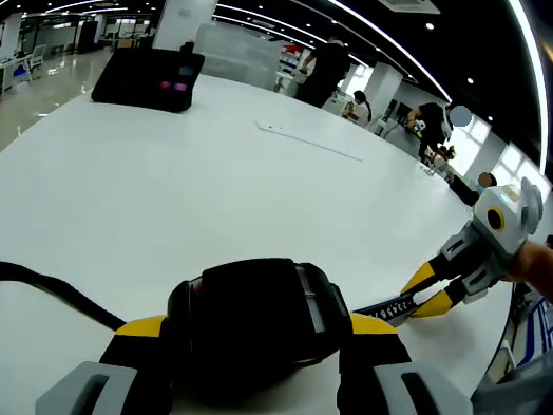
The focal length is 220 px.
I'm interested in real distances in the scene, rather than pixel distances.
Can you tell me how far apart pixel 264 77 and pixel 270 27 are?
18.803 feet

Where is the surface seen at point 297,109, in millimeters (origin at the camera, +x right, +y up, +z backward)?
(85, 388, -824)

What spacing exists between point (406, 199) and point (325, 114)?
0.663 metres

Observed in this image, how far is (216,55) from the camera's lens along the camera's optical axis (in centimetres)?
88.5

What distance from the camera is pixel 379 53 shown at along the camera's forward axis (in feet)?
13.881

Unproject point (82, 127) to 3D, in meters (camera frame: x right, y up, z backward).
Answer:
(-0.315, 0.138, -0.246)

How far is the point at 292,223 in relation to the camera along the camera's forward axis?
254 mm

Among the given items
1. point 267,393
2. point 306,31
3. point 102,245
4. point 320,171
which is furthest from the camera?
point 306,31

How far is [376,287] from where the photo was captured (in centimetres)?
22.3

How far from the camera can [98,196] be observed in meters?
0.169

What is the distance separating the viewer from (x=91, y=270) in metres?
0.118

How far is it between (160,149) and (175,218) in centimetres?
13.6

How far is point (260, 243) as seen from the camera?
211mm

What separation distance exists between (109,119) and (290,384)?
440 mm

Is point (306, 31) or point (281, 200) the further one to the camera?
point (306, 31)

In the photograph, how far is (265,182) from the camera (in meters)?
0.299

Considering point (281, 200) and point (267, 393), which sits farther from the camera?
point (281, 200)

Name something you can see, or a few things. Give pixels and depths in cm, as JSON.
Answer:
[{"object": "black box", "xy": [147, 78], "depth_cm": 35.3}, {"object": "case", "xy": [252, 322], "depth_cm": 6.8}]
